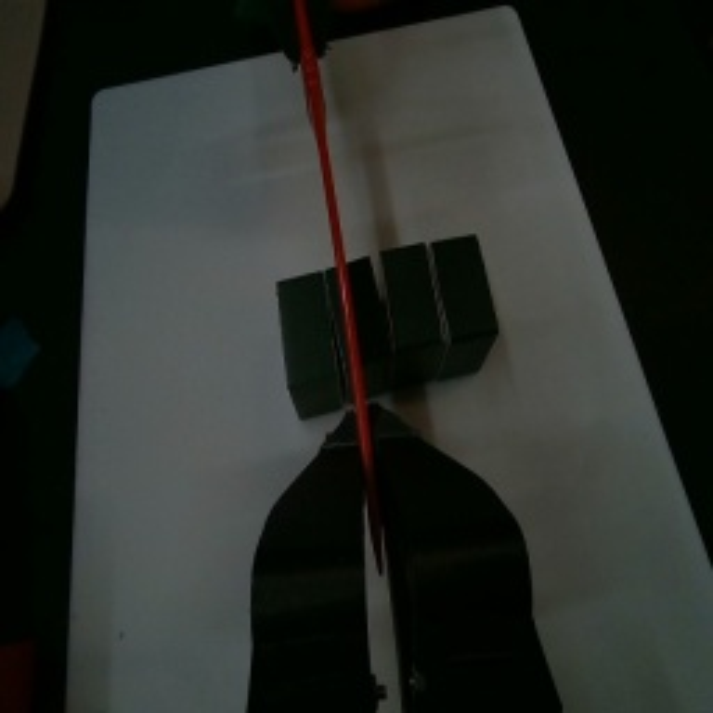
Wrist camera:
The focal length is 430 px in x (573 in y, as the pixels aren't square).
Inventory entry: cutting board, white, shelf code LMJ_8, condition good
Does the white cutting board at column 168, row 335 or the point at column 433, row 313 sit farther from the camera? white cutting board
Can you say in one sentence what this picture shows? A thin red blade, like a knife, is held over a row of dark block-like pieces on a white board, with my black gripper fingers in the foreground.
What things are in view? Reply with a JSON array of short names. ["white board", "red blade", "dark block pieces", "black gripper fingers", "blue object at left edge"]
I need to know which is nearer the camera, the point at column 597, row 254 or the point at column 162, row 552. point at column 162, row 552
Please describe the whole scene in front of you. The scene is dimly lit, with a white, round-cornered board lying on a dark surface. A row of four dark pieces sits on the board, with a long, thin red blade above them. My two black gripper fingers reach in from the bottom, and a bit of something blue shows at the left edge.
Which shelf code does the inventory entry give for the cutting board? The shelf code is LMJ_8.
